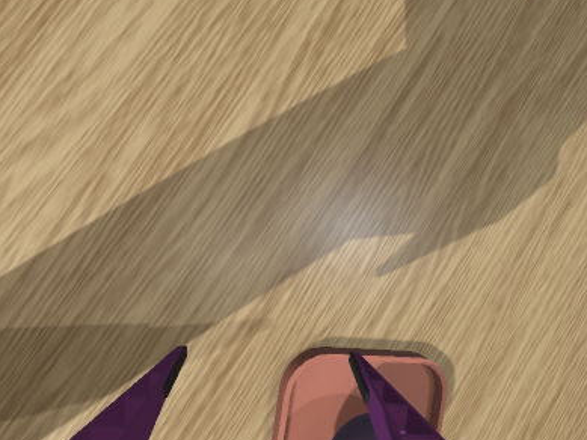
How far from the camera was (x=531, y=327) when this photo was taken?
253 millimetres

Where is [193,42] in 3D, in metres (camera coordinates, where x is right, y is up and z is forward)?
(-0.054, 0.093, 0.177)

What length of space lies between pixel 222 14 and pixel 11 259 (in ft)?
0.542

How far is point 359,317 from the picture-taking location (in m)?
0.211

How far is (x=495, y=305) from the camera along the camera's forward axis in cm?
24.2

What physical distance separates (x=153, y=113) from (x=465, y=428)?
0.289 metres

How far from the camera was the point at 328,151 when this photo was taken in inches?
7.94

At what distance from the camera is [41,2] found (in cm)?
15.6

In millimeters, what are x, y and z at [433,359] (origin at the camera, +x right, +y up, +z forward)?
(94, -96, 229)

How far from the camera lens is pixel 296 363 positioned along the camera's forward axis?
7.58 inches

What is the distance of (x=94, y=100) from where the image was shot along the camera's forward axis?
0.164 m

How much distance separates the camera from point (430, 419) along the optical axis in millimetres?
224
